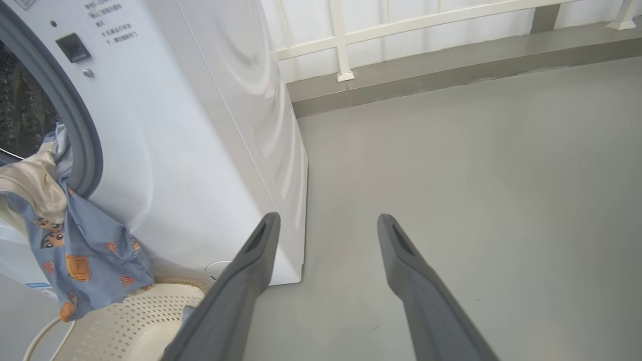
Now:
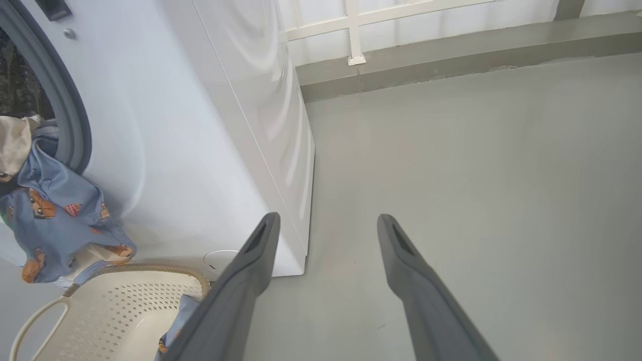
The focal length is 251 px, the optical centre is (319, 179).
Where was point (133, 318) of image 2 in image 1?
[137, 331]
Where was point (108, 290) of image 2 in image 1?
[113, 304]
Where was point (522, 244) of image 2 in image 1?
[503, 245]
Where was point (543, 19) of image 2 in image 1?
[520, 32]
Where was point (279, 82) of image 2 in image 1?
[272, 102]
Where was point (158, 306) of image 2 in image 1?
[161, 318]
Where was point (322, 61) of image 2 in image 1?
[313, 77]
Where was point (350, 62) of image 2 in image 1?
[339, 78]
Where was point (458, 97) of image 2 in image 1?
[441, 109]
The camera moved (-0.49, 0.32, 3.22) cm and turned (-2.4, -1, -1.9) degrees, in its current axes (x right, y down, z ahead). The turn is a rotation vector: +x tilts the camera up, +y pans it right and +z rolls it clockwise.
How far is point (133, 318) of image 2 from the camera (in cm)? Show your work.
Match in image 1: (137, 331)
Lens distortion: small
With the camera's turn undone = (137, 331) rotated by (2.4, 1, 1.9) degrees = (143, 309)
Parallax in x = 143 − 133 = 10 px
Pixels from centre = 143 − 319 = -176 px
Depth = (focal length × move right − pixels from centre × move ahead) ÷ parallax = (251 × (-0.49) − (-176) × 3.22) ÷ 10 = (-122.99 − (-566.72)) ÷ 10 = 443.73 ÷ 10 = 44.4 cm
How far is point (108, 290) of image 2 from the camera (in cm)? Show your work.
Match in image 1: (113, 304)
Lens distortion: too large to triangulate
Estimated depth ≈ 41.2 cm
